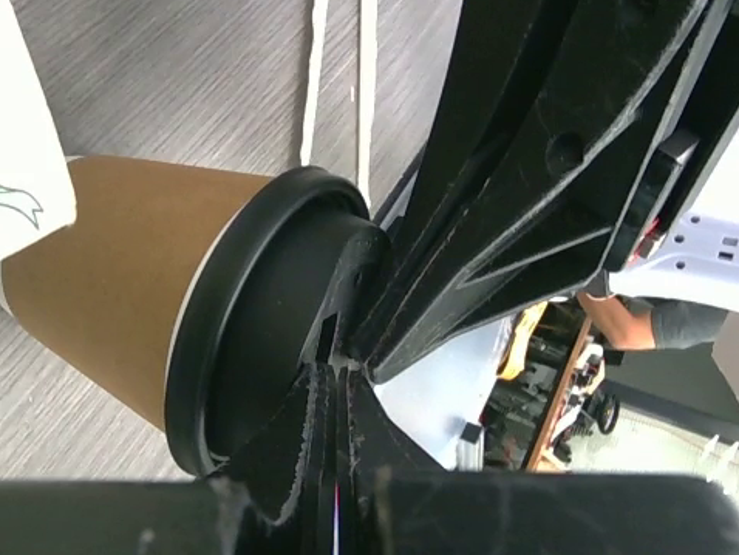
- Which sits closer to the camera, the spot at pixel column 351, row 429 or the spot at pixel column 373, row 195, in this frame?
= spot at pixel column 351, row 429
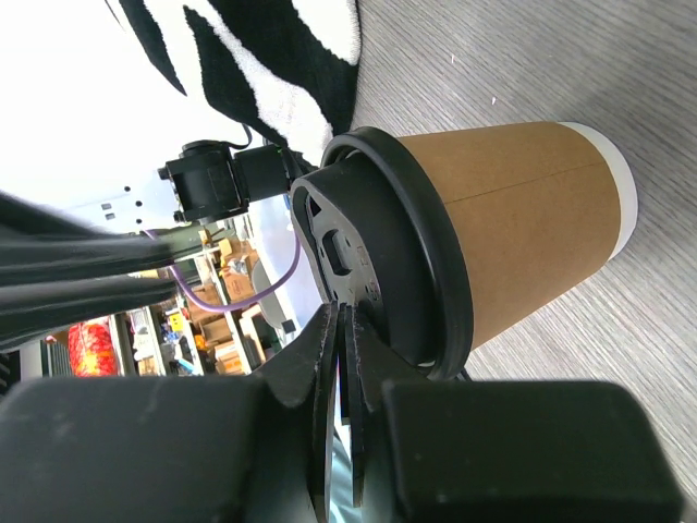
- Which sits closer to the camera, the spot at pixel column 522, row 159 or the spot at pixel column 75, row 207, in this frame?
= spot at pixel column 522, row 159
